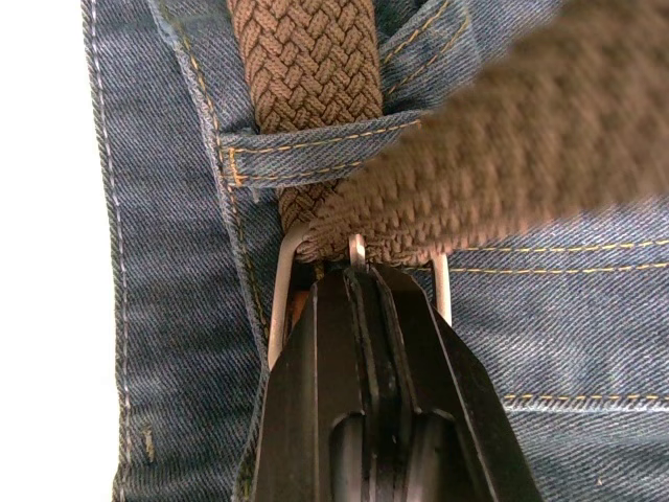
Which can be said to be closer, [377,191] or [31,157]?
[377,191]

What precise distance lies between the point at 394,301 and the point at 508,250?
48 mm

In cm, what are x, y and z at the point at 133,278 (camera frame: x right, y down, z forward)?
(-4.9, 0.8, 9.9)

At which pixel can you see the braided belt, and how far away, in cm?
[305,78], 9.4 cm

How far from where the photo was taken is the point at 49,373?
0.100 metres

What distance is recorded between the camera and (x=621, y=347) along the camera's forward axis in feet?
0.331

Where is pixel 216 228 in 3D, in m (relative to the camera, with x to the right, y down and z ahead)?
(-0.029, -0.005, 0.102)

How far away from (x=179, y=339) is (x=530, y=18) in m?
0.123

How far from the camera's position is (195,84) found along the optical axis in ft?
0.323

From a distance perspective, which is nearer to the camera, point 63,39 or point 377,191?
point 377,191

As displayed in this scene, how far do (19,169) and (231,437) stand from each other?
0.087m

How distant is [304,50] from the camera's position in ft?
0.307

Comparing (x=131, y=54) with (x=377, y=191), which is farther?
(x=131, y=54)

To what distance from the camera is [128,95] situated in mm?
103

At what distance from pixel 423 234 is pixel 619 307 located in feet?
0.198

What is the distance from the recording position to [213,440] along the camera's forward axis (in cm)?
9.4

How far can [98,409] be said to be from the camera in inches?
3.84

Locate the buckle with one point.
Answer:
(286, 274)

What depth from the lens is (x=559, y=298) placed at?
4.07 inches
